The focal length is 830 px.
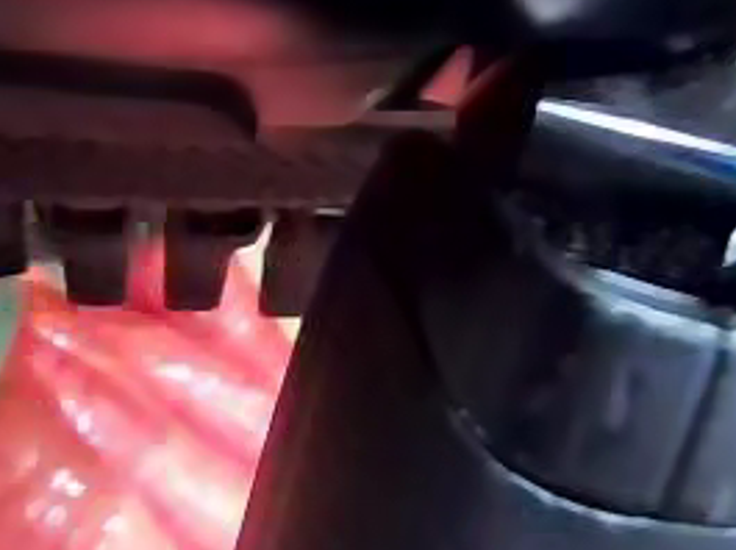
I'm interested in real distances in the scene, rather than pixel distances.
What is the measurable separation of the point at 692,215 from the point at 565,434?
0.050 ft

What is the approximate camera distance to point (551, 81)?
53 millimetres

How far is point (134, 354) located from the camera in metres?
0.200

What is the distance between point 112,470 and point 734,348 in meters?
0.143

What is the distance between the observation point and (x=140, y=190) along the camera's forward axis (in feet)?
0.241

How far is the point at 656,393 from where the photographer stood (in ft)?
0.158

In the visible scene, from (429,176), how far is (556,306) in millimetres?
13

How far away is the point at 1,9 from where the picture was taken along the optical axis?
4.6cm

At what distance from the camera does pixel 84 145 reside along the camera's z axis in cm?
6.6

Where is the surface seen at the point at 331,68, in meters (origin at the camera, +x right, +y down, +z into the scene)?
(-0.003, -0.012, 0.053)

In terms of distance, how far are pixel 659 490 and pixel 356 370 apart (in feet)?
0.062

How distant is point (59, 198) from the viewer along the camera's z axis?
74 millimetres

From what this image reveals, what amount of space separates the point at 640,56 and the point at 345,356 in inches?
0.97

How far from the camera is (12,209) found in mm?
87

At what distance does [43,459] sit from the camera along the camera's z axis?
14.7 centimetres

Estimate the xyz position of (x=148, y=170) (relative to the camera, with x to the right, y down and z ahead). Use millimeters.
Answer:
(-19, -9, 70)

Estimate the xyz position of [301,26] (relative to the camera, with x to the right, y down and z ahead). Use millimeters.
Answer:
(-4, -14, 49)
